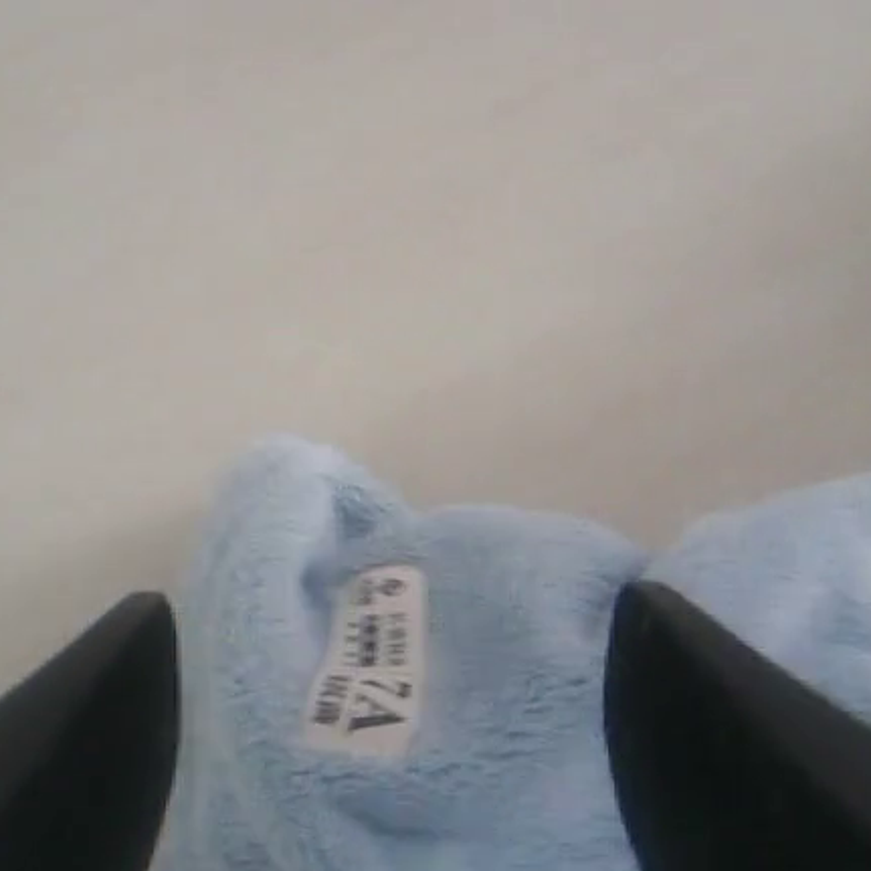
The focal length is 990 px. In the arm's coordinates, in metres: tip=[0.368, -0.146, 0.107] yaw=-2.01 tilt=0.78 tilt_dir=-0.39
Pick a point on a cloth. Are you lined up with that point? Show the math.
Cloth: at (498, 811)
Going straight down, the gripper lands at: (419, 764)
Gap right in the image ≈ 0.015 m
Gap up in the image ≈ -0.008 m
Image right, in the arm's axes = (cos(yaw), sin(yaw)) = (cos(-2.01), sin(-2.01)) = (-0.425, -0.905)
Image up, in the arm's axes = (-sin(yaw), cos(yaw)) = (0.905, -0.425)
Move = gap right · image right + gap up · image up = 0.015 · (-0.425, -0.905) + (-0.008) · (0.905, -0.425) = (-0.014, -0.010) m
New position = tip + move = (0.368, -0.146) + (-0.014, -0.010) = (0.354, -0.156) m
Length of the move = √((-0.014)² + (-0.010)²) = 0.017 m
Lined up (within 0.02 m)? 0.017 < 0.02, so yes
